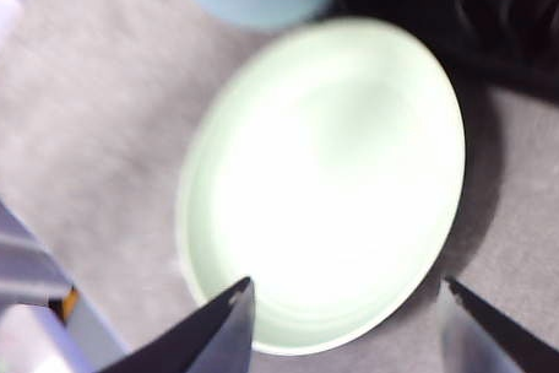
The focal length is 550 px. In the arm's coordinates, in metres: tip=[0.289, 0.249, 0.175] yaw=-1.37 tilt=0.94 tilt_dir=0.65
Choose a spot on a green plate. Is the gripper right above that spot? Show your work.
Green plate: at (323, 176)
Going straight down, the gripper lands at: (513, 367)
Offset right in the picture ≈ -0.103 m
Offset up in the picture ≈ 0.119 m
Picture right, in the arm's axes = (cos(yaw), sin(yaw)) = (cos(-1.37), sin(-1.37)) = (0.199, -0.980)
Picture up, in the arm's axes = (-sin(yaw), cos(yaw)) = (0.980, 0.199)
Move = offset right × picture right + offset up × picture up = -0.103 × (0.199, -0.980) + 0.119 × (0.980, 0.199) = (0.096, 0.125) m
Target = tip + move = (0.289, 0.249) + (0.096, 0.125) = (0.385, 0.374) m
Length of the move = √(0.096² + 0.125²) = 0.158 m
Lined up (within 0.02 m)? 0.158 ≥ 0.02, so no
